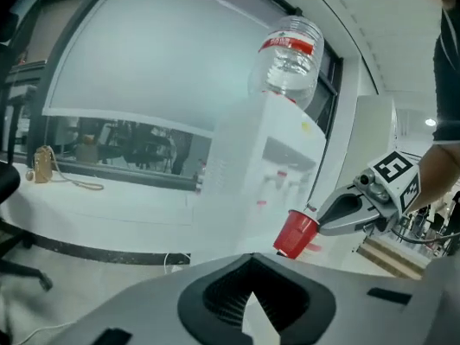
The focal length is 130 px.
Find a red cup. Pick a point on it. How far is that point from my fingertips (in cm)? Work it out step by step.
Where the fingertips would meet: pixel (257, 251), depth ~ 11.0 cm
Red cup: pixel (299, 230), depth ~ 20.4 cm
Ahead = object depth - fingertip depth = 20.4 - 11.0 = 9.4 cm
Right of the fingertips ~ 7.8 cm
Down from the fingertips ~ 1.2 cm
Distance = sqrt(ahead**2 + right**2 + down**2) = sqrt(9.4**2 + 7.8**2 + 1.2**2) = 12.3 cm
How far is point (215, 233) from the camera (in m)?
0.359
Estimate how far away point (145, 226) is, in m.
0.525
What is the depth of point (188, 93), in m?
0.723
